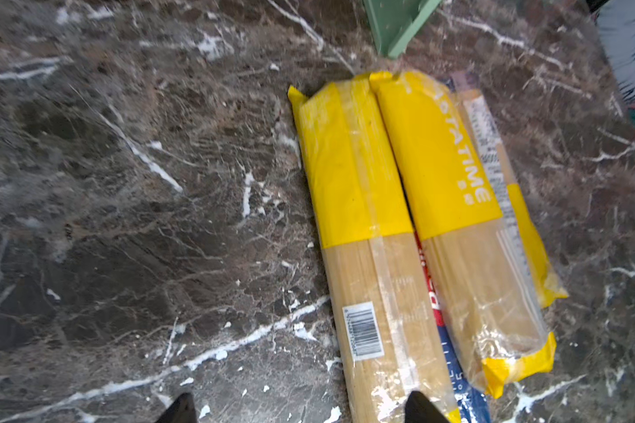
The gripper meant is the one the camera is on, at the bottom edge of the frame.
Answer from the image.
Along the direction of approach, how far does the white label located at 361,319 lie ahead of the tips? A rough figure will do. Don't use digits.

Four inches.

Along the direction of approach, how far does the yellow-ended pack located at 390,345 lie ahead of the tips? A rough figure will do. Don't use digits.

Four inches.

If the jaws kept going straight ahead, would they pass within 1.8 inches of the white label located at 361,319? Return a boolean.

False

